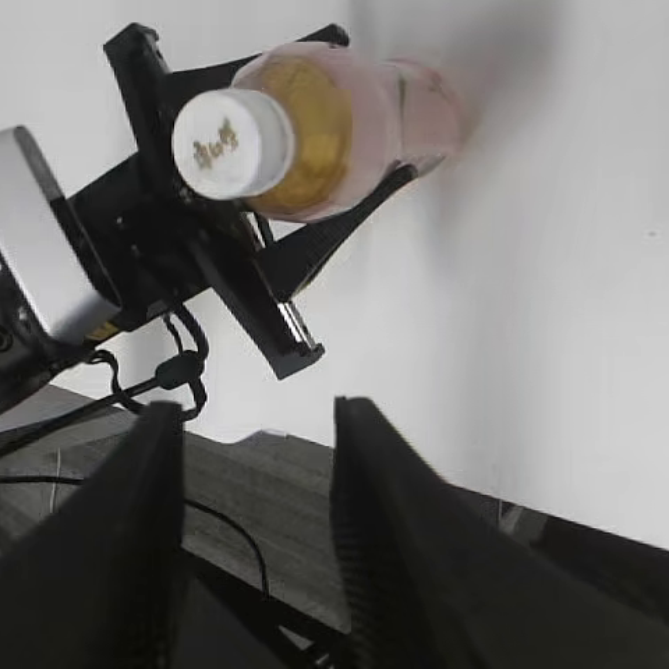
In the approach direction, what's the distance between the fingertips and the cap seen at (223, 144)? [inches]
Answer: Approximately 3.9in
